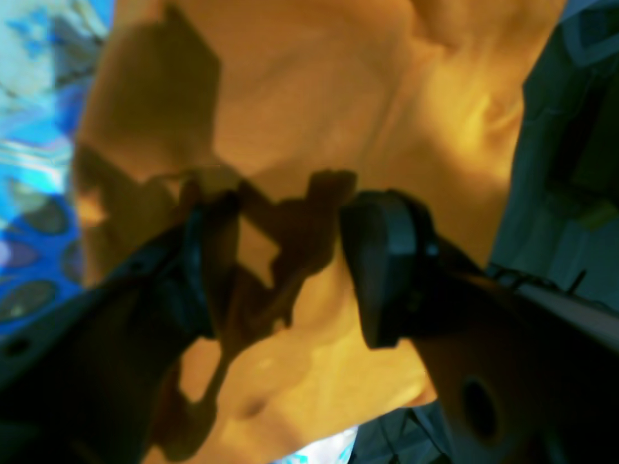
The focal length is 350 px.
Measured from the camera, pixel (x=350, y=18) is 10.9 centimeters away.
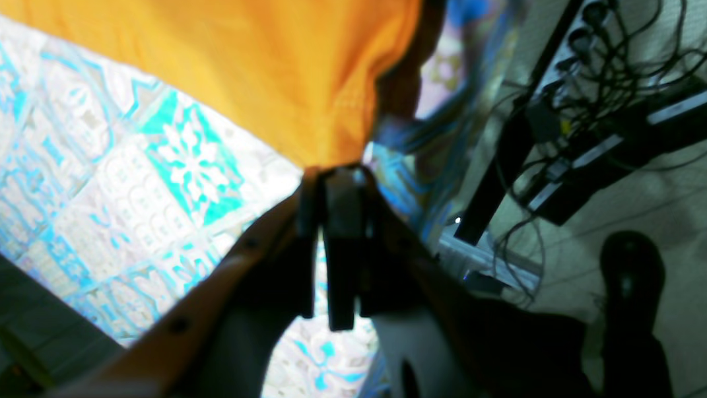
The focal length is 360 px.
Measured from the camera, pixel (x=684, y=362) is 91.5 centimeters away.
